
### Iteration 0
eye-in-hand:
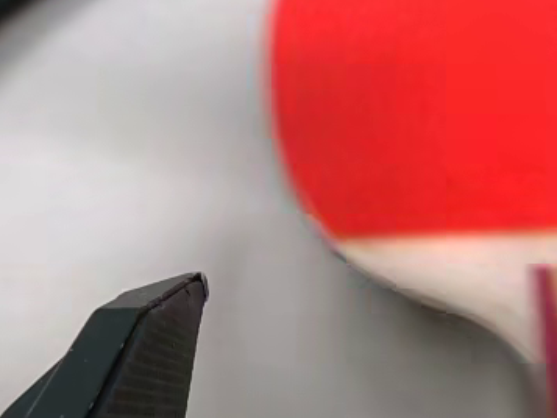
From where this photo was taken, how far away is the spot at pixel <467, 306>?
114 mm

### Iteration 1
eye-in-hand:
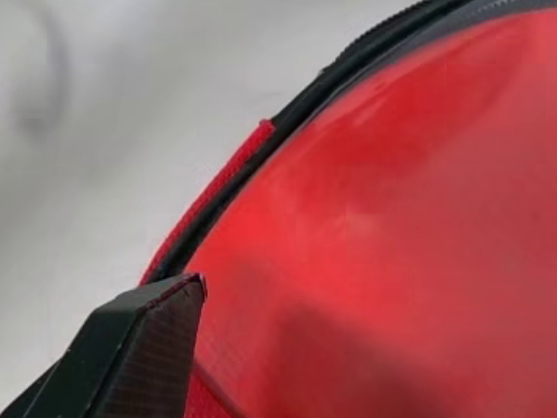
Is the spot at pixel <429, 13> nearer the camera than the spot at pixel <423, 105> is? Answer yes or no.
no
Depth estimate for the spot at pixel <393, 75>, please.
145 mm
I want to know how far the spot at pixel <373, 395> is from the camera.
106 mm

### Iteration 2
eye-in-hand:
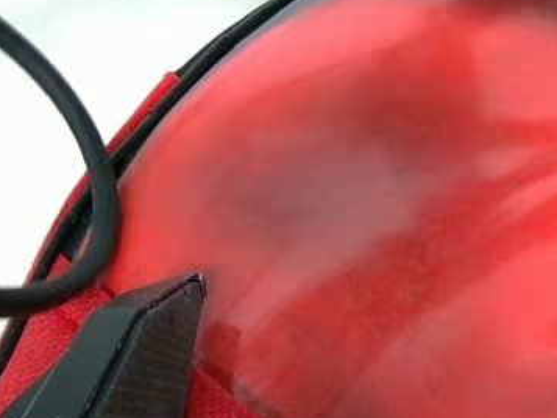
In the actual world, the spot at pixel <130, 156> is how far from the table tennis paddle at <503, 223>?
78 mm

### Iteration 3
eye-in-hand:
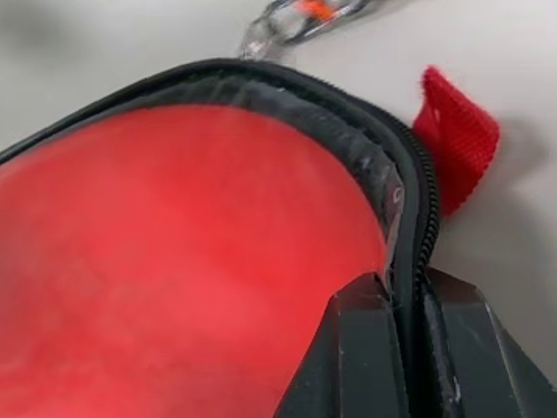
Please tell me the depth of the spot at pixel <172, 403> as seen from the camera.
116 mm
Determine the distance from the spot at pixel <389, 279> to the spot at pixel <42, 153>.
126 mm
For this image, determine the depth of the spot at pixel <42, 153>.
177 mm

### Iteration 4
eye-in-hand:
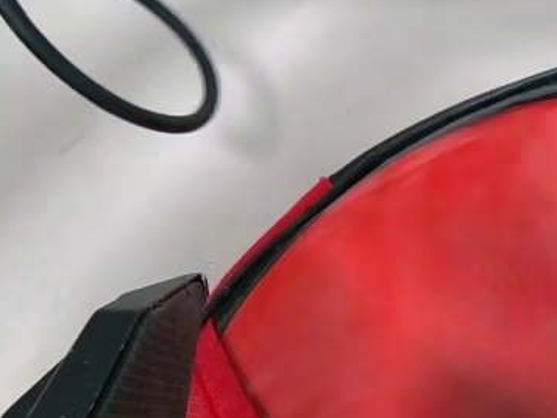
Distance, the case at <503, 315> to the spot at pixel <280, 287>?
63 mm
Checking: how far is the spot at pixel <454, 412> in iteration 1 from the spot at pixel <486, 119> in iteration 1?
63 mm

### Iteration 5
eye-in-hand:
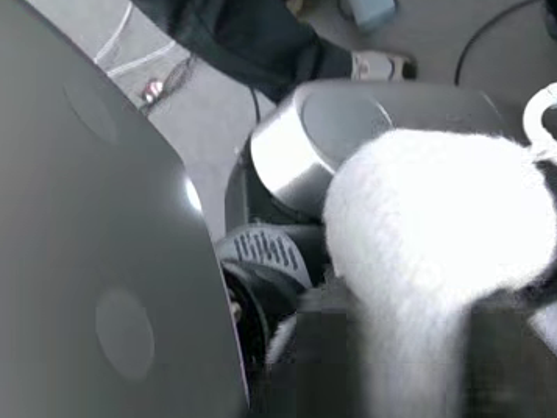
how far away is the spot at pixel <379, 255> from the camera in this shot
85 mm
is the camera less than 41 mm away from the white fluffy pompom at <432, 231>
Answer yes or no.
no
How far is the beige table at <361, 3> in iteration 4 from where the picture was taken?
290 mm
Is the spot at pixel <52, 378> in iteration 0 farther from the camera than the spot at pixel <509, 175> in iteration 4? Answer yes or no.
no
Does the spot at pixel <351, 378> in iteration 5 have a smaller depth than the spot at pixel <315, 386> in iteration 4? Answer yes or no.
yes
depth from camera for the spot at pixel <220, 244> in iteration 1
136 mm
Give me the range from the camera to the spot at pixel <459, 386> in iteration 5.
75 mm
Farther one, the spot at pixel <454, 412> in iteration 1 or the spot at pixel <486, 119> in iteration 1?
the spot at pixel <486, 119> in iteration 1
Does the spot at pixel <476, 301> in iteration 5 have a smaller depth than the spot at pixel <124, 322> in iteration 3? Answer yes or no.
yes
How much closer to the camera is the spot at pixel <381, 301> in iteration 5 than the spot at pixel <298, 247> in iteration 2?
36 mm
